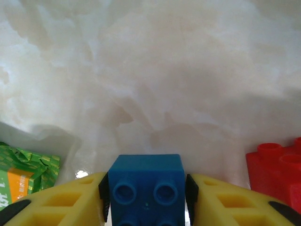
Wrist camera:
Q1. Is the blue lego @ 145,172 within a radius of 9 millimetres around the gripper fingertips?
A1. no

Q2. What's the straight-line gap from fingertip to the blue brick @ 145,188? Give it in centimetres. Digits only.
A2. 1.9

